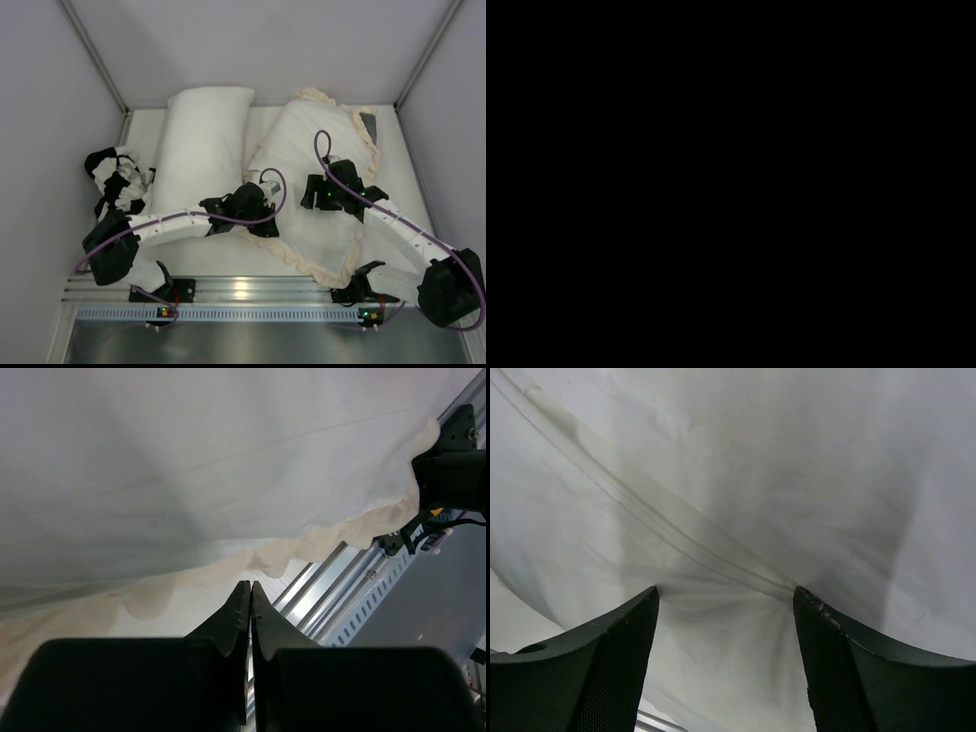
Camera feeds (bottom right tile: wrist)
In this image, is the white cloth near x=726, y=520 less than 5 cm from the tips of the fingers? Yes.
